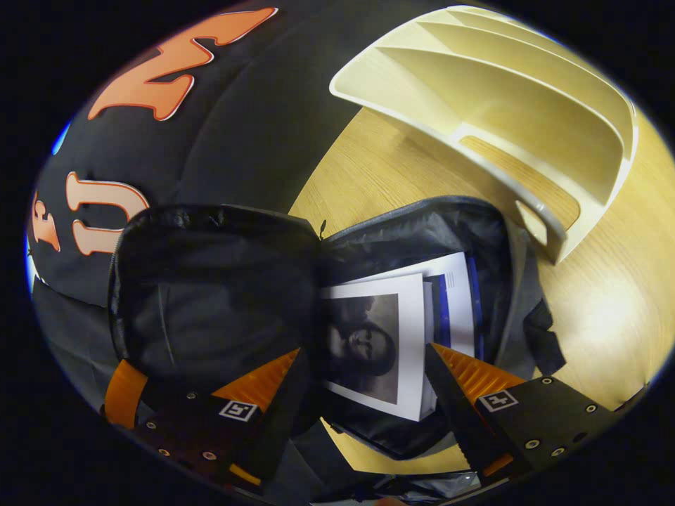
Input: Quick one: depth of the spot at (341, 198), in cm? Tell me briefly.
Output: Relative to the camera, the spot at (341, 198) sits at a depth of 43.0 cm.
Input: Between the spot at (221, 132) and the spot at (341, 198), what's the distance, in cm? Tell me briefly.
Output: The spot at (221, 132) and the spot at (341, 198) sit about 33.1 cm from each other.
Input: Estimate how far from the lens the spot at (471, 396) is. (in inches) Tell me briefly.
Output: In camera coordinates, the spot at (471, 396) has a depth of 2.6 in.
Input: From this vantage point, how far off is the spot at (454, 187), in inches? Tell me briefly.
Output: The camera sees the spot at (454, 187) at a depth of 9.3 in.
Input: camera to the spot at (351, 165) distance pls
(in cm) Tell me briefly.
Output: The estimated depth of the spot at (351, 165) from the camera is 42.6 cm.
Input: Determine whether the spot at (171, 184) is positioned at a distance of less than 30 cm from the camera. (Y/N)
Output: N
